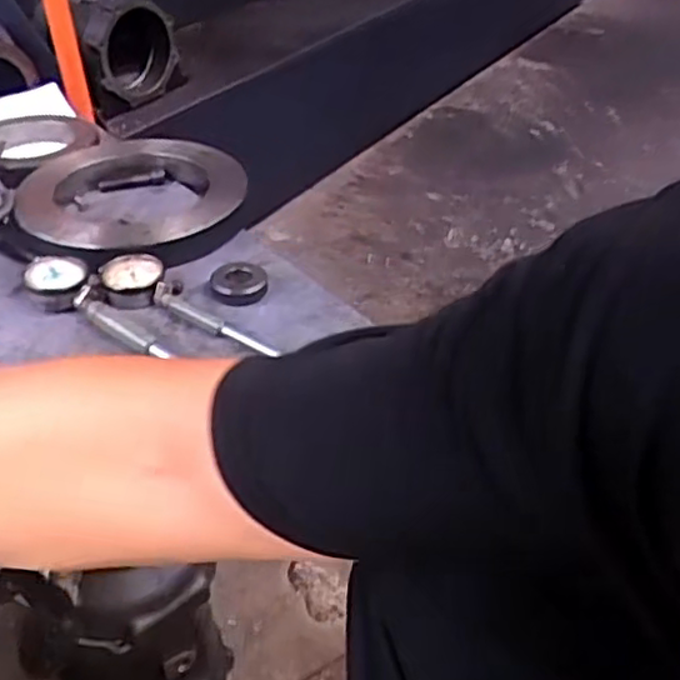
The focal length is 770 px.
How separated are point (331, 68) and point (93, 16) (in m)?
0.619

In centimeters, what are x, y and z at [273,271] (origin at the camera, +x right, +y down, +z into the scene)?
(-6.4, -6.5, 73.5)

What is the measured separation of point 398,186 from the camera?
183.2 centimetres

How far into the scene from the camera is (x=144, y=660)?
0.783 m

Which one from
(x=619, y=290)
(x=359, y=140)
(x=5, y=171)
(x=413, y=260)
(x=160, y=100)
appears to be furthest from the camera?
(x=359, y=140)

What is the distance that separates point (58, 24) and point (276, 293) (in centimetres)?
78.8

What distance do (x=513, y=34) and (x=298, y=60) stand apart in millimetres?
1011

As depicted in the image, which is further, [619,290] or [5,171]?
[5,171]

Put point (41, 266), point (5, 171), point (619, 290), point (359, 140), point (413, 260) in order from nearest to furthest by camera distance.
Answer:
1. point (619, 290)
2. point (41, 266)
3. point (5, 171)
4. point (413, 260)
5. point (359, 140)

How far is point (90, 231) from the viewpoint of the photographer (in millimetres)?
748

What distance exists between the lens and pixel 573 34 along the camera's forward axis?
2551 millimetres

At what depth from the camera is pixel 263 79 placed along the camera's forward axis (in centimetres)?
164.7

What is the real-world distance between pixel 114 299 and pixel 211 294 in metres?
0.085

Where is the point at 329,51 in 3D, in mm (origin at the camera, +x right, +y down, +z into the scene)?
(-23, -633, 1690)

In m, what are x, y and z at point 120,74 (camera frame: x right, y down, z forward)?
(-0.375, -0.454, 1.317)

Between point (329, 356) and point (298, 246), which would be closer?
point (329, 356)

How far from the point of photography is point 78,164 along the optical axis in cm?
86.7

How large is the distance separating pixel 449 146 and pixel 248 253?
1.350m

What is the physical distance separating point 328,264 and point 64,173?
2.642 feet

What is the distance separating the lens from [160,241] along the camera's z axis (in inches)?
29.15

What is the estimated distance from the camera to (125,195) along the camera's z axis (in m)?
0.867

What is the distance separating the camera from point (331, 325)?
0.689m

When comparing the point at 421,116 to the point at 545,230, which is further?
the point at 421,116
